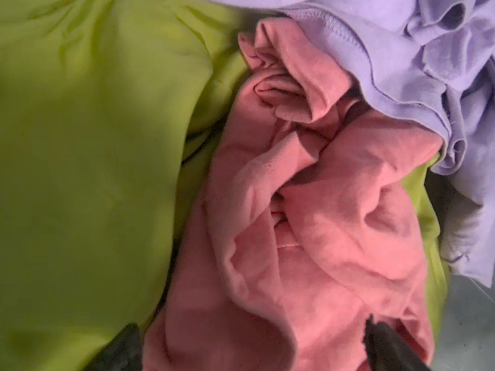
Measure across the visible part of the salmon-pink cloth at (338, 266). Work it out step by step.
True size ≈ 12.6 cm
Opposite edges: (189, 219), (423, 293)
Size in the image = √((423 - 189)² + (293 - 219)²) = 245 px
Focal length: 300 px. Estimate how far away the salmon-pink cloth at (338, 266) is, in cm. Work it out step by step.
Distance = focal length × true size / size in the image = 300 × 12.6 / 245 = 15.4 cm
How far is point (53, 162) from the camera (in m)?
0.127
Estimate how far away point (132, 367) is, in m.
0.085
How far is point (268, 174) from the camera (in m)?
0.125
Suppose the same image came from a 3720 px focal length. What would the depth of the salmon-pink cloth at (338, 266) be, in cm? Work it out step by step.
Distance = focal length × true size / size in the image = 3720 × 12.6 / 245 = 191.3 cm
